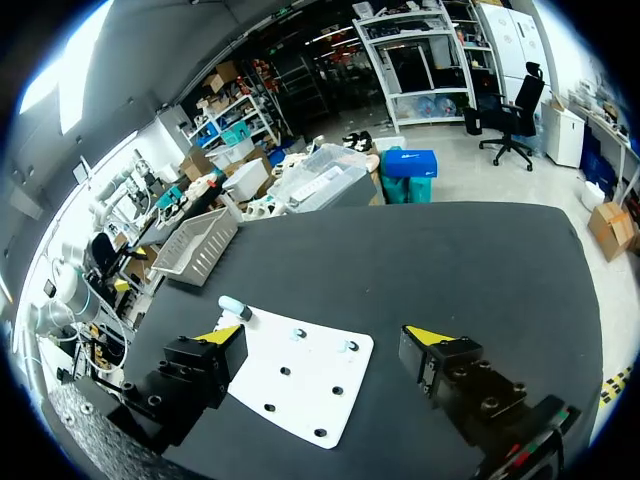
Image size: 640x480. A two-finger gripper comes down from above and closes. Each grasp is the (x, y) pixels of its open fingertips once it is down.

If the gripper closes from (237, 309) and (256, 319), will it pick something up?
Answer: No

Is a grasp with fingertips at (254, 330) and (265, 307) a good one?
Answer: No

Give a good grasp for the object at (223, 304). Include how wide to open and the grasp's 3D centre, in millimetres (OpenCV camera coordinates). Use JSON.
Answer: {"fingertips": [[234, 321], [245, 301]], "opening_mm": 44, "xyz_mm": [-152, 108, 348]}

